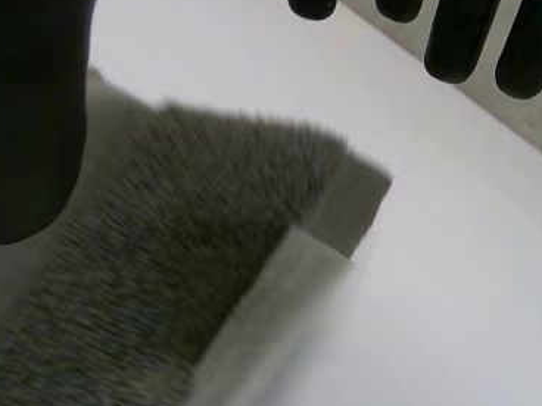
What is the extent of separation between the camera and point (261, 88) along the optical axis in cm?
39.3

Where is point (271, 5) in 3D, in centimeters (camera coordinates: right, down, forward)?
(0.1, -17.6, 50.8)

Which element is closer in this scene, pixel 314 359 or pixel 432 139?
pixel 314 359

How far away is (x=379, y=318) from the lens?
0.276m

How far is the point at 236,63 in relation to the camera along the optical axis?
1.312ft

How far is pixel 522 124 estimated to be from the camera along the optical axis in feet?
2.013

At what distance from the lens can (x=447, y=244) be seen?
14.23 inches

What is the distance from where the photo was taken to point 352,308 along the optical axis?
10.67 inches

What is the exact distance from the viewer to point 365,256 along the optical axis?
306mm

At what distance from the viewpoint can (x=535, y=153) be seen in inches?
23.88

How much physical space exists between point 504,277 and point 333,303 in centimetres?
16.1

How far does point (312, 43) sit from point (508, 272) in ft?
0.824

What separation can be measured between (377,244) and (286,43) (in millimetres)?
218

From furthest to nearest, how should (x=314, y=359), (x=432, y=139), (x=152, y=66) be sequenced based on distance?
1. (x=432, y=139)
2. (x=152, y=66)
3. (x=314, y=359)

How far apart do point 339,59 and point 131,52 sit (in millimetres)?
216

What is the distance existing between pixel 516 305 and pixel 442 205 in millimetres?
84

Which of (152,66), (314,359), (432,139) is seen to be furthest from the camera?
(432,139)

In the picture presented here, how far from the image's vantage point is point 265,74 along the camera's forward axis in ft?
1.353

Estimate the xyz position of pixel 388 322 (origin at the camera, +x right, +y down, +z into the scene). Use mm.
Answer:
(56, 57, 276)

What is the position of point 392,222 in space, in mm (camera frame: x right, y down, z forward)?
(73, 12, 347)

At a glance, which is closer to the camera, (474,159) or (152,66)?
(152,66)

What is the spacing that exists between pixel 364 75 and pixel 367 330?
0.297 meters
